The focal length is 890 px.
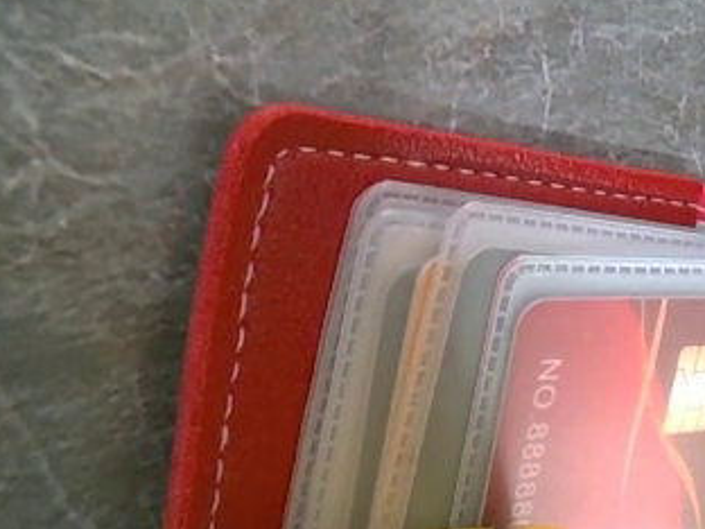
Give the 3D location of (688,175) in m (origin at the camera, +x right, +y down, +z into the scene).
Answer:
(0.040, -0.011, 0.102)

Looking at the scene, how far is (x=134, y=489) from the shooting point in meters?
0.09

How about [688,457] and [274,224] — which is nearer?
[274,224]

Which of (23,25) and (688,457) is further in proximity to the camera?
(688,457)

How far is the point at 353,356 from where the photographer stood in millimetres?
84

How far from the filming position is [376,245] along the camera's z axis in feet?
0.27

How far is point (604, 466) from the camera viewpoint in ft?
0.32

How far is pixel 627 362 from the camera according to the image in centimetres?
9.5

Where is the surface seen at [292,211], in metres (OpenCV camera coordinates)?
(-0.005, -0.005, 0.078)

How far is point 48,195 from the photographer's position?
0.07m

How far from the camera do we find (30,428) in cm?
8.0

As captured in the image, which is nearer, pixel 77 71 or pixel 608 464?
pixel 77 71

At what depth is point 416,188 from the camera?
0.268ft

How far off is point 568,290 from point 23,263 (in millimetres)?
51

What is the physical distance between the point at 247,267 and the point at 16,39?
25 mm

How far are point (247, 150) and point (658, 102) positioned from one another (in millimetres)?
49

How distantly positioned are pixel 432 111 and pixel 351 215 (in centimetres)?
1.4

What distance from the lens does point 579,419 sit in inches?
3.74

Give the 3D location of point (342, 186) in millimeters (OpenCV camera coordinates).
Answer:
(-1, -7, 79)

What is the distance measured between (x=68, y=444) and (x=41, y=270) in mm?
16

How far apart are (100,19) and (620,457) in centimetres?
7.0
